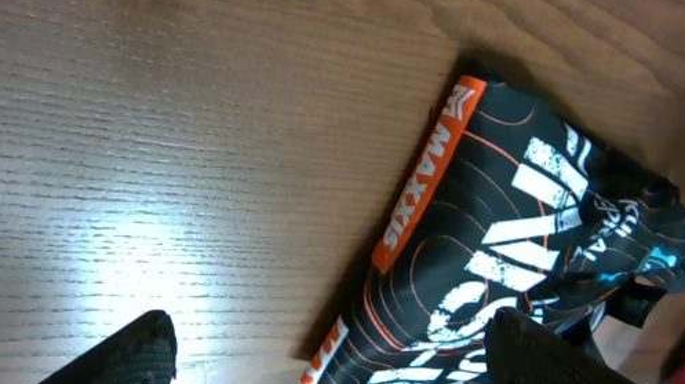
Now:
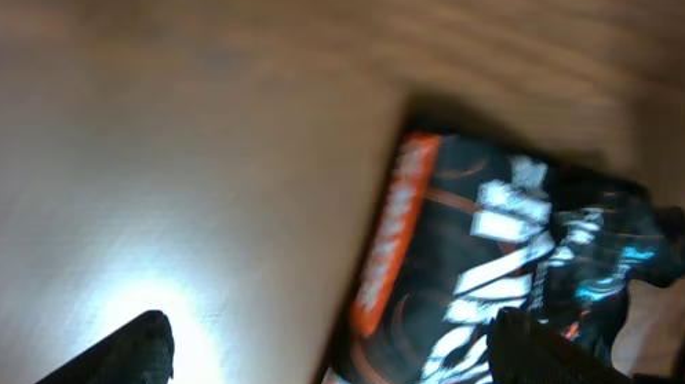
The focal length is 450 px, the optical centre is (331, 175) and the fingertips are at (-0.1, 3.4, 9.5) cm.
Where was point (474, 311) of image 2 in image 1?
[493, 268]
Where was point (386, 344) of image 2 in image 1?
[394, 293]
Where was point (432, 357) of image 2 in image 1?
[440, 308]
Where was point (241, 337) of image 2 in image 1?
[256, 271]
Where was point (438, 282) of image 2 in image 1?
[465, 229]
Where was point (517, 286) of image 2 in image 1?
[542, 256]
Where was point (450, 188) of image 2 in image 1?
[490, 135]
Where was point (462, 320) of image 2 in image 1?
[480, 273]
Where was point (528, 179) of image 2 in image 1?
[570, 148]
